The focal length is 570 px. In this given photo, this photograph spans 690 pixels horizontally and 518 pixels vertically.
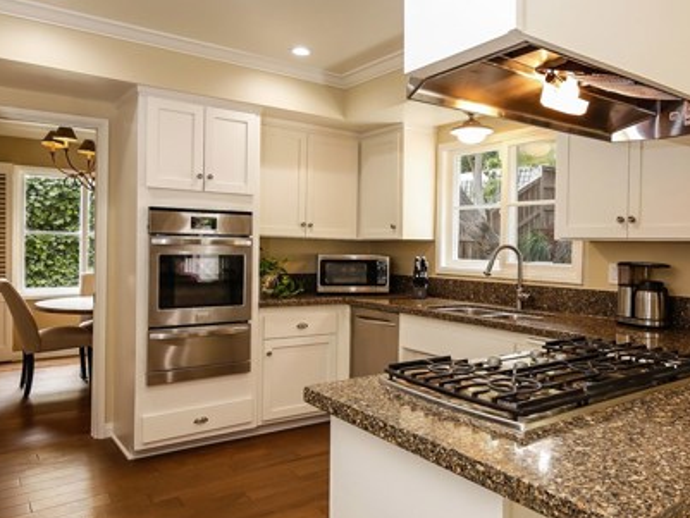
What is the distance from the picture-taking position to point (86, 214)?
6.82 m

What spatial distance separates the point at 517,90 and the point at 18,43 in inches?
106

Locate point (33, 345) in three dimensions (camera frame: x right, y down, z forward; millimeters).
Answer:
(-2344, 650, 4767)

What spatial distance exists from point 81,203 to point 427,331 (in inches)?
198

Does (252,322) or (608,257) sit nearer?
(608,257)

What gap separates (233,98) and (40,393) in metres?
3.13

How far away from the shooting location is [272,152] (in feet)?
13.5

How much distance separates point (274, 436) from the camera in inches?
154

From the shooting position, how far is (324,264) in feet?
13.9

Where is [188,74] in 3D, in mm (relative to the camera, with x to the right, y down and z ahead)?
(-915, -1103, 3536)

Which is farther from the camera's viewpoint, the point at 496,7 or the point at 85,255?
the point at 85,255

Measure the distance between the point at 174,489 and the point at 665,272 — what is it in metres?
2.69

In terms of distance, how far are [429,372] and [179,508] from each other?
74.8 inches

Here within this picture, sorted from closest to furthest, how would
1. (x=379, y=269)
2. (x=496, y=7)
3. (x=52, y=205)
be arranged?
(x=496, y=7) < (x=379, y=269) < (x=52, y=205)

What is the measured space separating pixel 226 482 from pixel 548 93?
2618mm

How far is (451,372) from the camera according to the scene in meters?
1.49

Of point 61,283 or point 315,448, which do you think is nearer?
point 315,448

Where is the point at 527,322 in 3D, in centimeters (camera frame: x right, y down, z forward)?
(91, 32, 275)

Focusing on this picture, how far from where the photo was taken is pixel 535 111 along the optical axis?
166cm

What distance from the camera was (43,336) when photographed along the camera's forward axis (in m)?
4.81

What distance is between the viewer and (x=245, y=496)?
2.98m

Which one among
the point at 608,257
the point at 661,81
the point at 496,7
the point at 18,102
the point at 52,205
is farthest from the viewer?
the point at 52,205

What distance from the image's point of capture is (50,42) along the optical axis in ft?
10.4
